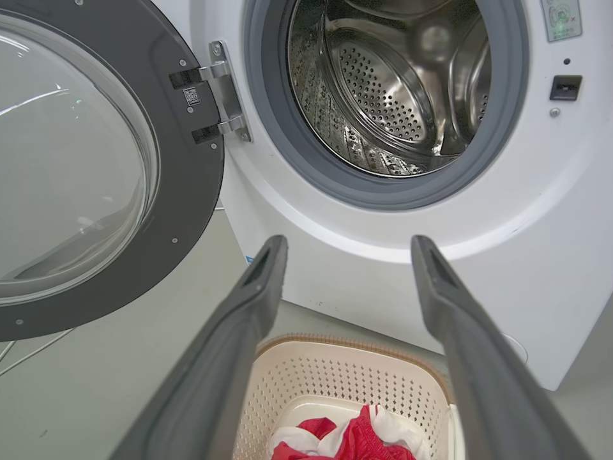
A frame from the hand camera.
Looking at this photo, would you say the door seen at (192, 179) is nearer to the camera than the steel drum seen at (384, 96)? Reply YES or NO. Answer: YES
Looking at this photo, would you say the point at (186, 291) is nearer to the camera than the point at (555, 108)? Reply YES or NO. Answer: NO
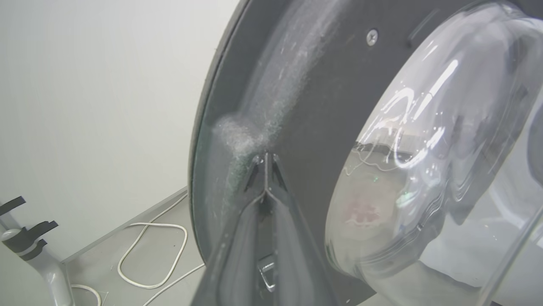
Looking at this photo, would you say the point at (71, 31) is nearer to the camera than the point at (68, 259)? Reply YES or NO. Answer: YES
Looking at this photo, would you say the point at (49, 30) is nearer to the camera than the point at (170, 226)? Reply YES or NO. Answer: YES
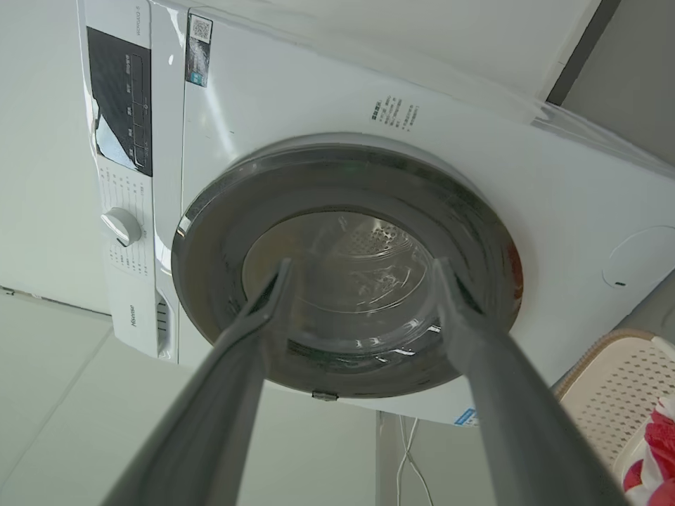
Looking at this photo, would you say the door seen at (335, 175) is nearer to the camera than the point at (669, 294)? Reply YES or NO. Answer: YES
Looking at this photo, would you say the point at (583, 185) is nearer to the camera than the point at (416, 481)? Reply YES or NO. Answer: YES
